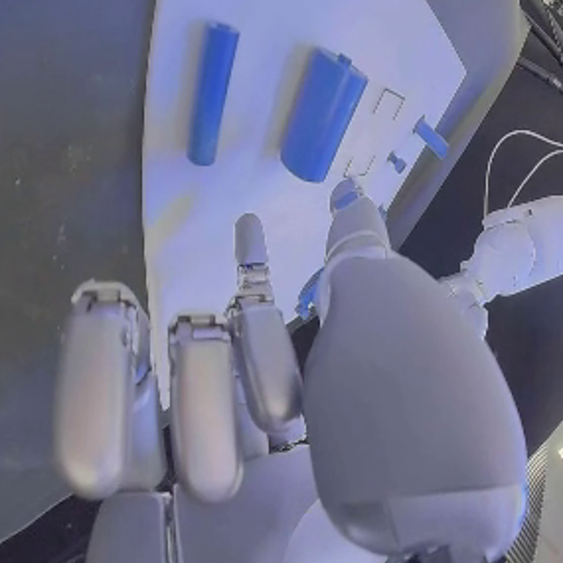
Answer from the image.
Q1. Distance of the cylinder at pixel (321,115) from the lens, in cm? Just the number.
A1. 14.1

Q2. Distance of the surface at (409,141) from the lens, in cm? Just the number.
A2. 29.3

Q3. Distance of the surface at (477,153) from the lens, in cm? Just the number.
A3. 58.6

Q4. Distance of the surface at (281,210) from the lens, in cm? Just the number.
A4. 22.3

